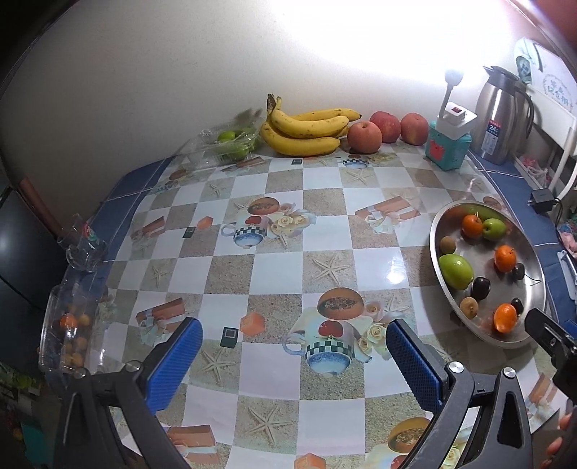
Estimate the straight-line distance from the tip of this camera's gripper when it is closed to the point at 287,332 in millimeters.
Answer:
118

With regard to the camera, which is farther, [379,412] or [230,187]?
[230,187]

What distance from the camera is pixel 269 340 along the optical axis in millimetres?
234

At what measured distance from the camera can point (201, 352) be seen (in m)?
0.23

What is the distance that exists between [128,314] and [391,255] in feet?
1.33

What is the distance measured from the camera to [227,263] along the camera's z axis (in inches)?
11.94

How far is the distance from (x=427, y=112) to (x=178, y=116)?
678mm

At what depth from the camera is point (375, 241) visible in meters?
0.29

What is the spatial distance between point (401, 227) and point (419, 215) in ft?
0.15

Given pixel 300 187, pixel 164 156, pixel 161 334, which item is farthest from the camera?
pixel 164 156

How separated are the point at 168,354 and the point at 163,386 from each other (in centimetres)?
1.4

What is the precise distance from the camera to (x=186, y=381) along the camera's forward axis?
0.696 feet

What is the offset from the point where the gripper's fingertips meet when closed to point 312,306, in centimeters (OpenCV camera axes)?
(2.3, 2.6, 12.1)

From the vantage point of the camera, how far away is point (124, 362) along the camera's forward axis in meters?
0.23

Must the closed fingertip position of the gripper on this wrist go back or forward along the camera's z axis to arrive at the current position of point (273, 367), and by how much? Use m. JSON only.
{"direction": "forward", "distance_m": 0.085}

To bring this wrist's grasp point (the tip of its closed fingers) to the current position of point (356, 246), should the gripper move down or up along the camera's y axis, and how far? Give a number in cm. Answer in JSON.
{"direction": "up", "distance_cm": 4.5}

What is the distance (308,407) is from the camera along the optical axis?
0.609ft

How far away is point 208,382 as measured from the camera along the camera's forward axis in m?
0.21

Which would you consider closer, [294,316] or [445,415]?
[445,415]

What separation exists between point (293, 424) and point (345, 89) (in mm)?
625

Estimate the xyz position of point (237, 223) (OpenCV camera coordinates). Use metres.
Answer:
(-0.086, -0.049, 0.344)

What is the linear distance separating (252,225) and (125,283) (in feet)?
0.84

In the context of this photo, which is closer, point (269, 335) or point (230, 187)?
point (269, 335)

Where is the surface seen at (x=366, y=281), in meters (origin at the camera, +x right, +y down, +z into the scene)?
(0.090, 0.034, 0.258)

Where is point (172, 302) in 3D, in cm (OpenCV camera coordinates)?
(-17.0, 6.9, 27.8)

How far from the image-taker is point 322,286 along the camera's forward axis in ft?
0.86

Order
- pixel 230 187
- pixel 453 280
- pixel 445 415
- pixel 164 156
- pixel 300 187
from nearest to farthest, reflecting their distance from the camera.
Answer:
1. pixel 445 415
2. pixel 453 280
3. pixel 300 187
4. pixel 230 187
5. pixel 164 156
